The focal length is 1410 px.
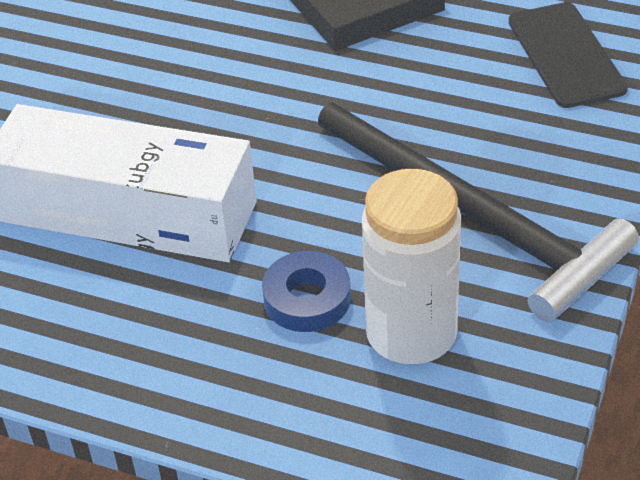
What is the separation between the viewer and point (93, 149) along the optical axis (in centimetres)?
116.5

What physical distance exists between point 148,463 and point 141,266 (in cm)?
19.5

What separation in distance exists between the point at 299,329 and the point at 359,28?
0.365 m

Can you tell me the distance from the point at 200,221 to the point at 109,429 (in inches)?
7.40

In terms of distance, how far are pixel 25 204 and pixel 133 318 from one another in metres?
0.146

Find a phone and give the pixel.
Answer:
(567, 55)

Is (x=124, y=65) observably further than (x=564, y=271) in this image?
Yes

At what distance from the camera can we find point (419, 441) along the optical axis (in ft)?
3.397

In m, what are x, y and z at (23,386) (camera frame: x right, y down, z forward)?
(-0.228, 0.113, 1.088)

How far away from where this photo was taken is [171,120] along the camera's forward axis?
4.249 ft

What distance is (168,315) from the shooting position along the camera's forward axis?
3.712ft

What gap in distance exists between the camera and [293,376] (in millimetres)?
1083

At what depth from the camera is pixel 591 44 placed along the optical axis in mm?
1329

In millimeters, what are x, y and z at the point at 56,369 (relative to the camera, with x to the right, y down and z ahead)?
(-205, 101, 1099)

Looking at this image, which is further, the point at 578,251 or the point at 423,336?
the point at 578,251

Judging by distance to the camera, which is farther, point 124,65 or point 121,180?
point 124,65

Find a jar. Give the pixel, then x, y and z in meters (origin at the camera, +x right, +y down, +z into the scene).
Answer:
(411,265), at (0.065, 0.018, 0.997)

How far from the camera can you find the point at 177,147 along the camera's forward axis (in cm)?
116.2

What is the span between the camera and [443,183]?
1.008 m
